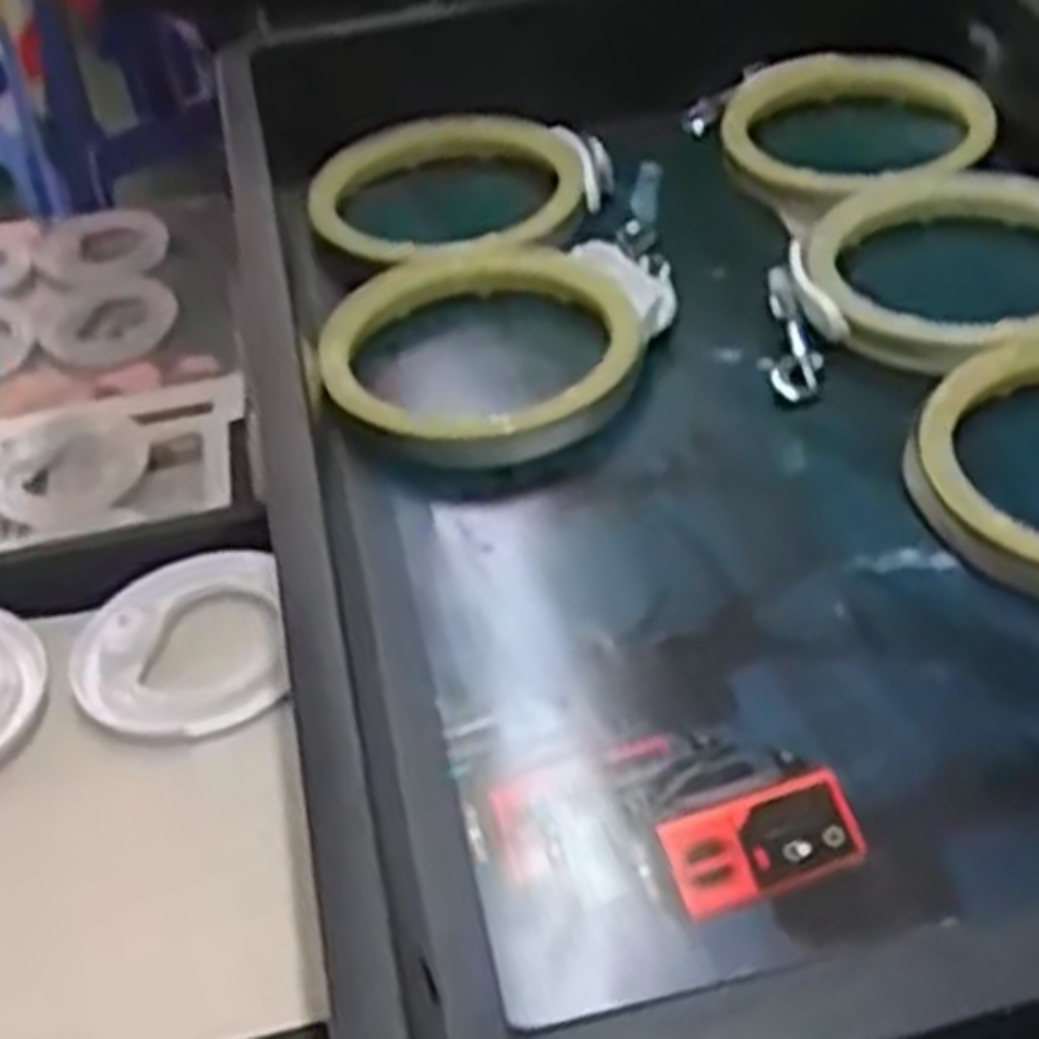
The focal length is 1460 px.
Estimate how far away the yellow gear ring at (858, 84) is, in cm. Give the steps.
Endpoints: (722, 148), (983, 91)
True span ≈ 12.6 cm
Span in pixels = √((983 − 722)² + (148 − 91)²) = 267 px
Distance from the camera = focal length × true span ÷ span in pixels = 1460 × 12.6 ÷ 267 = 68.9 cm
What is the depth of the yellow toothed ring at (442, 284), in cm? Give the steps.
Endpoints: (319, 380), (647, 333)
True span ≈ 13.0 cm
Span in pixels = √((647 − 319)² + (380 − 333)²) = 331 px
Distance from the camera = focal length × true span ÷ span in pixels = 1460 × 13.0 ÷ 331 = 57.3 cm
